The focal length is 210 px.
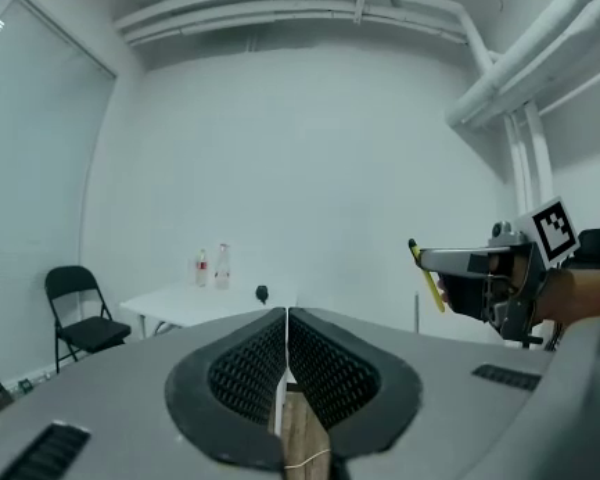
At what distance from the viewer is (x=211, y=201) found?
1397mm

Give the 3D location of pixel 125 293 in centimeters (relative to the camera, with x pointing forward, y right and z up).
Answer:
(141.6, -142.2, -49.6)

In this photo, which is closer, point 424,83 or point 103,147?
point 103,147

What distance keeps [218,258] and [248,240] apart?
0.246 metres

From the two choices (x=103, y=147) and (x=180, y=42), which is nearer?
(x=103, y=147)

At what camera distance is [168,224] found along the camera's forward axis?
1.404 m

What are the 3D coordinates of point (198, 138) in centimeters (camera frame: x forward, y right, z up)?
(139.5, -79.3, 78.2)

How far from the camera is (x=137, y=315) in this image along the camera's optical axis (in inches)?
35.68

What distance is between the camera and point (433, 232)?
1.373m

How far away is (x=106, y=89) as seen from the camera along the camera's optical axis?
1.061 m

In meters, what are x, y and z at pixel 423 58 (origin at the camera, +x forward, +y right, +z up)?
(1.352, 1.192, 1.612)

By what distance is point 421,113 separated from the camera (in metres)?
1.363

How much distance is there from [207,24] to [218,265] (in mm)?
1984

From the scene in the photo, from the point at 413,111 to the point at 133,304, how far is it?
2.236m

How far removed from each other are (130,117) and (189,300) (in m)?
1.811

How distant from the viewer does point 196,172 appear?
4.587ft

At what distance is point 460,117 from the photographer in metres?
1.229

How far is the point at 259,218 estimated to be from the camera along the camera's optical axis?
1.393 metres

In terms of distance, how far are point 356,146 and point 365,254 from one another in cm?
76.1

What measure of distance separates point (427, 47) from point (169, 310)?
290.2 centimetres
